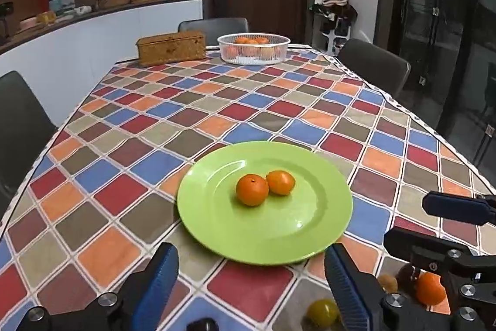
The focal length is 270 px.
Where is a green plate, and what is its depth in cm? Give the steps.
Location: (292, 227)
Edge pixels: (177, 203), (352, 203)
Size in pixels = 352 - 177 = 175 px
Real size ≈ 21.4 cm
Distance = focal length * real size / size in pixels = 270 * 21.4 / 175 = 33.0 cm
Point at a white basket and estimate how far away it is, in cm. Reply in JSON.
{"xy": [267, 53], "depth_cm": 83.4}
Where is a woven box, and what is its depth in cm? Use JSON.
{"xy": [183, 46], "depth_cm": 85.8}
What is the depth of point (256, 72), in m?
0.772
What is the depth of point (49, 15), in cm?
128.6
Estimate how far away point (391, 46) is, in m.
1.629
